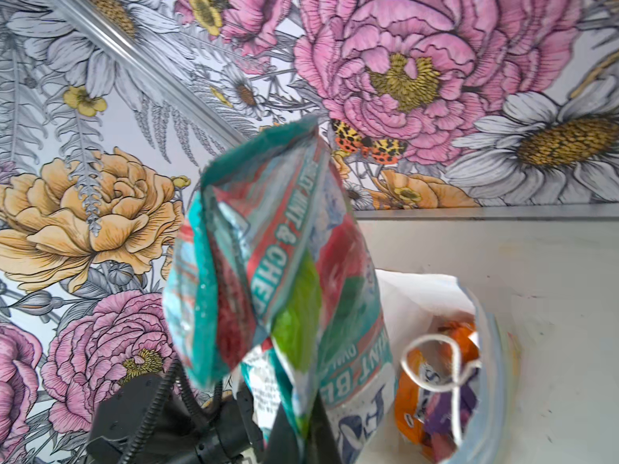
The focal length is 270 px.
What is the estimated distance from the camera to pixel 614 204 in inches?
16.80

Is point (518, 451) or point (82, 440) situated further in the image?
point (82, 440)

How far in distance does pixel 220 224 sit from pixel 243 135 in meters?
0.728

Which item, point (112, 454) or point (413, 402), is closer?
point (112, 454)

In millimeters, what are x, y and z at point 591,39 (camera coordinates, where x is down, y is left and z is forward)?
(-174, -273, 282)

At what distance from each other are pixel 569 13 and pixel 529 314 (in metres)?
0.353

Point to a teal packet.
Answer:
(270, 259)

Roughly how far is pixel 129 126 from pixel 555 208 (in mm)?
863

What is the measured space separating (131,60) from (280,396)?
2.513ft

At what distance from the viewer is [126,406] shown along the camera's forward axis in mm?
228

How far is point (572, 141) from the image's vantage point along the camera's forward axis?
37.3 centimetres

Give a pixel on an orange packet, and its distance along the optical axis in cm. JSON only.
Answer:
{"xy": [413, 406], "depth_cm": 35.0}

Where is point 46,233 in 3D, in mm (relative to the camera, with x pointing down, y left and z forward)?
(4, 535, 523)

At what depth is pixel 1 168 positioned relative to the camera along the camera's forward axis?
0.484 metres

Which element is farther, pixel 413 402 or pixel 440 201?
pixel 440 201

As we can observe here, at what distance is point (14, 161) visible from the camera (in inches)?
19.48

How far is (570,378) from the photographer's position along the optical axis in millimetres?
352

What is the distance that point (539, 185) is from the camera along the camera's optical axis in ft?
1.506

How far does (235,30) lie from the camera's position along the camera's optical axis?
45.7 cm
